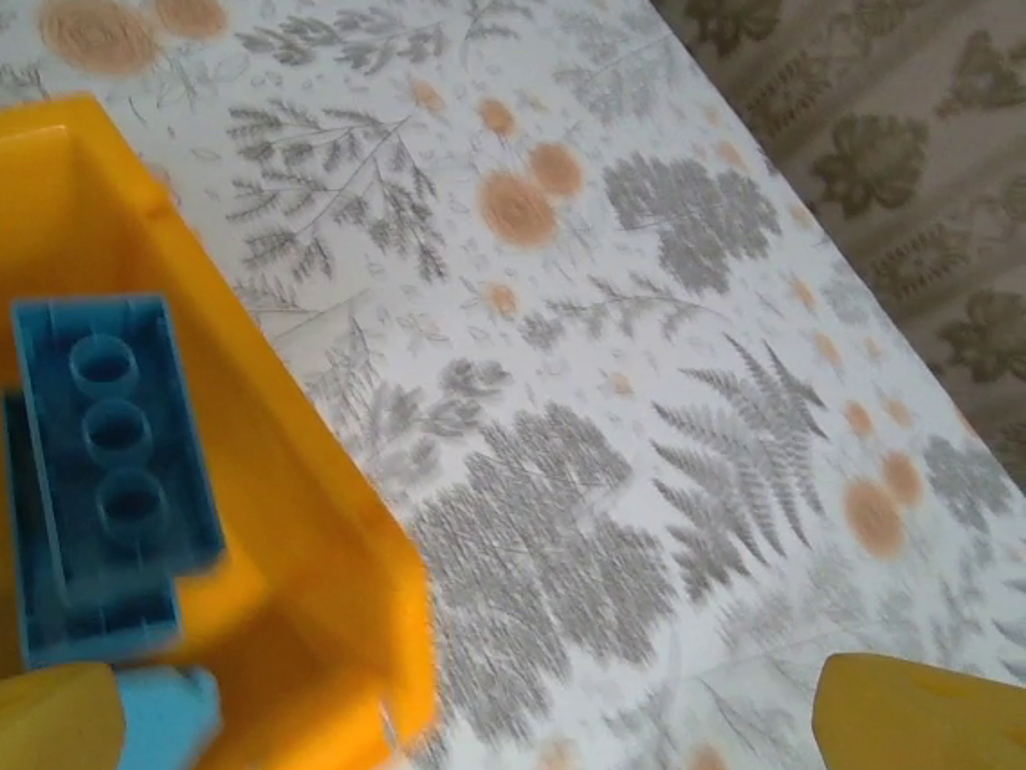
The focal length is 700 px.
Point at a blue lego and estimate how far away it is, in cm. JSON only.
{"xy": [130, 509], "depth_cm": 14.7}
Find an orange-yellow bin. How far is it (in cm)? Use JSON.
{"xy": [22, 202], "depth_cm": 16.6}
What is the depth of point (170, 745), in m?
0.158
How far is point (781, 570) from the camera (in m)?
0.316
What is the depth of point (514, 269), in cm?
31.3
